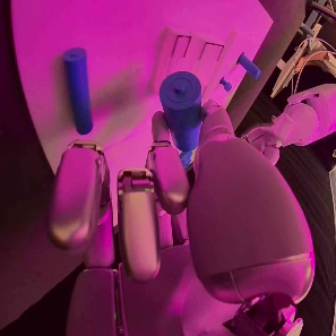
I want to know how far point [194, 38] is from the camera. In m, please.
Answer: ~0.116 meters.
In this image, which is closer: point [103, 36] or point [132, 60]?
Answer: Point [103, 36].
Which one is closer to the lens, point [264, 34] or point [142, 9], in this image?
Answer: Point [142, 9].
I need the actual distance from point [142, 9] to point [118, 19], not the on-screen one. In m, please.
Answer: ~0.018 meters.
